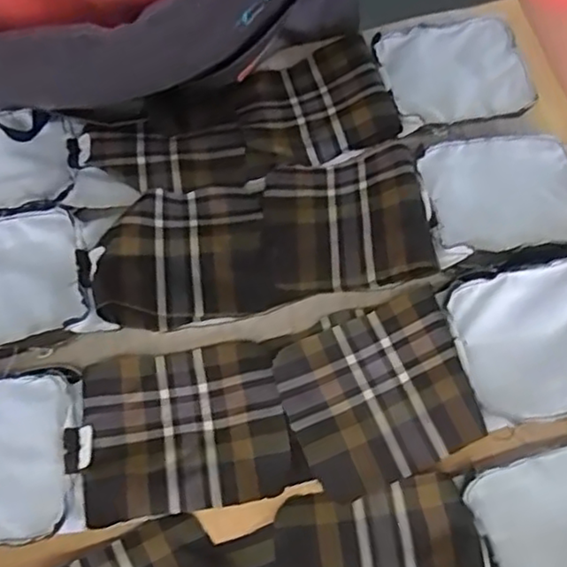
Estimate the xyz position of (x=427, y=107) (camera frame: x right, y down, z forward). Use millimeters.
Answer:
(126, -152, 566)

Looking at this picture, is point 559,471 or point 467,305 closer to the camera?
point 559,471

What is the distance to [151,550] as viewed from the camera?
0.405 meters

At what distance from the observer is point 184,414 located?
0.449 meters

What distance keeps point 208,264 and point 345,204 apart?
123mm

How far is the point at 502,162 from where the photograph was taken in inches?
20.64

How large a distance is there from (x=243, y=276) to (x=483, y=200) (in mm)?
197

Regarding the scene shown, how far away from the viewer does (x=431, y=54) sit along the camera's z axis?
593 mm

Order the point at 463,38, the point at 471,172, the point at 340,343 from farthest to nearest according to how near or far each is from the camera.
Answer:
the point at 463,38 > the point at 471,172 > the point at 340,343

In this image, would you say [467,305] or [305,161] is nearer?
[467,305]

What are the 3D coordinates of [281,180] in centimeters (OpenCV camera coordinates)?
(-0.1, -8.6, 54.9)

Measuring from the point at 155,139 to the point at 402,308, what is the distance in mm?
260

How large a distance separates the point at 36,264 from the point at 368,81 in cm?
32.7

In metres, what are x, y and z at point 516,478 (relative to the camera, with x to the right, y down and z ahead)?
(0.153, 0.128, 0.406)

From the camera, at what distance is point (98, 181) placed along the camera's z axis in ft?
1.772

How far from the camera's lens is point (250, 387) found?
45.0 centimetres

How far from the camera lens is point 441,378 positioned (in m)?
0.429

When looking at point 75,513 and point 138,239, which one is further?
point 138,239

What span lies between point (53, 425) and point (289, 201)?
0.252 meters

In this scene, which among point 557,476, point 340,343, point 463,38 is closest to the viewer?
point 557,476

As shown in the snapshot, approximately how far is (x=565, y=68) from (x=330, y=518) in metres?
0.297

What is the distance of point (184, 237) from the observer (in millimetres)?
516

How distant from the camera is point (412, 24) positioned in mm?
599
